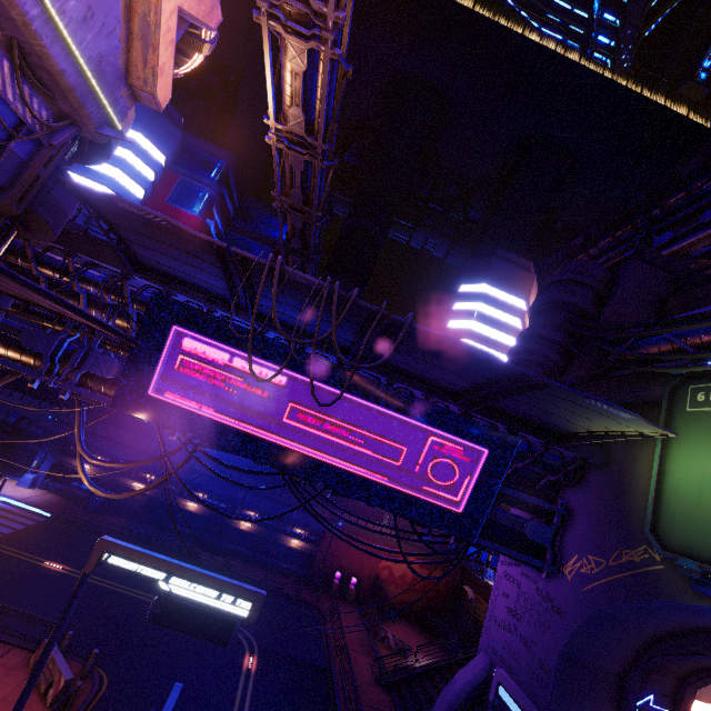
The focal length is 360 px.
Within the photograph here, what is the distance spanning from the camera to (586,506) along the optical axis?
13.9 m

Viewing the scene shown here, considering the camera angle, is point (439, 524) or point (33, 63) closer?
point (33, 63)

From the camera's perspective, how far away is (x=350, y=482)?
42.7ft

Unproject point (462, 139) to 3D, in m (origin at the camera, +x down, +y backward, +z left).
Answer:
(-39.62, -65.19, -19.66)

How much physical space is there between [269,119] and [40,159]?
989 centimetres

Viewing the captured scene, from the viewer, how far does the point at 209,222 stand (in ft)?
148

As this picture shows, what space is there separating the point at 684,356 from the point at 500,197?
211 feet

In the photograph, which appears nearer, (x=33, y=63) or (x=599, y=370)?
(x=33, y=63)

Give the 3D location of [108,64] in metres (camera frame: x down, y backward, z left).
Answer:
(-6.10, -7.46, 5.19)

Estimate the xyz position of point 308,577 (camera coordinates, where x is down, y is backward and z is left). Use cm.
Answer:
(2030, -3256, 432)

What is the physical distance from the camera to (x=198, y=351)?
1235 centimetres

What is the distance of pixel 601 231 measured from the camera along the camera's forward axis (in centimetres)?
4250

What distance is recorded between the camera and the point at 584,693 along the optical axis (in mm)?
12430

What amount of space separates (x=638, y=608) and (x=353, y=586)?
1057 inches

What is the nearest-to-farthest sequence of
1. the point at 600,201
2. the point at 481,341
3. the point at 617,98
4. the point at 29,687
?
1. the point at 29,687
2. the point at 481,341
3. the point at 617,98
4. the point at 600,201

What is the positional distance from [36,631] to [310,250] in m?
24.3

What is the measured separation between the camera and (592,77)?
5803 centimetres

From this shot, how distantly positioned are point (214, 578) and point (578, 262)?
21273mm

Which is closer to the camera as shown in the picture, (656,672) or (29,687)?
(29,687)

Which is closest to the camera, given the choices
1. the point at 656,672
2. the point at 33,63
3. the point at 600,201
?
the point at 33,63

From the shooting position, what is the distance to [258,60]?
59.4 m

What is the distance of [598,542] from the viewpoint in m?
12.8

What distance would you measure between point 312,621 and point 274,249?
43.7m
